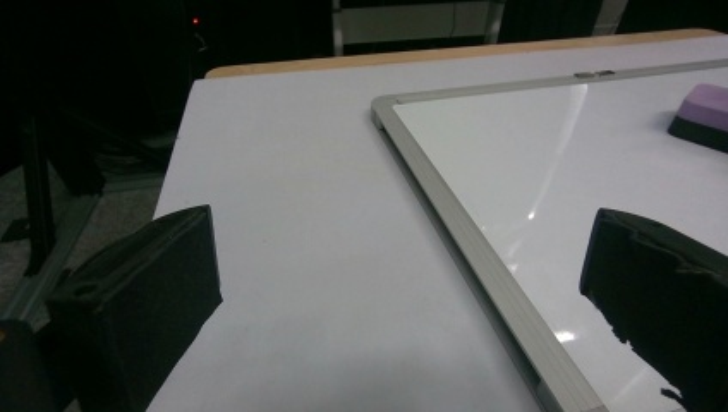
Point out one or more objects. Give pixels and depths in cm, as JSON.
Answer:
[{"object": "eraser", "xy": [704, 112], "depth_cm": 26.6}]

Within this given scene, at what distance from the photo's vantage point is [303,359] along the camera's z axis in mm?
164

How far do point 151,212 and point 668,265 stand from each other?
140.9cm

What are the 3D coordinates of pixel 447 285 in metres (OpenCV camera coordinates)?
(0.043, 0.041, 0.193)

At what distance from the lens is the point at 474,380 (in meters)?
0.15

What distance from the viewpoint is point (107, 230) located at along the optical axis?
1.18 m

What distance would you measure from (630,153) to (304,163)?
24.0cm

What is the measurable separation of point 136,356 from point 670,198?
0.29 meters

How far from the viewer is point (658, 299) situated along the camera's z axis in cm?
6.9

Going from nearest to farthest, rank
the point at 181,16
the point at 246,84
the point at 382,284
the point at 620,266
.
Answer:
the point at 620,266, the point at 382,284, the point at 246,84, the point at 181,16

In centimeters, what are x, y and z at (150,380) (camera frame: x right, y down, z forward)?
(-3.7, 3.0, 6.4)

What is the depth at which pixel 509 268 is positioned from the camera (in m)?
0.19

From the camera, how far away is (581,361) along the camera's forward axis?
6.03 inches

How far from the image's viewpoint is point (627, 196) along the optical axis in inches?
9.17

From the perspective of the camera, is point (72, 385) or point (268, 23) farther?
point (268, 23)

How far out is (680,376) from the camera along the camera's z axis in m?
0.07

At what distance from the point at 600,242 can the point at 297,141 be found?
0.838 ft

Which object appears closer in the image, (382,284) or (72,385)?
(72,385)
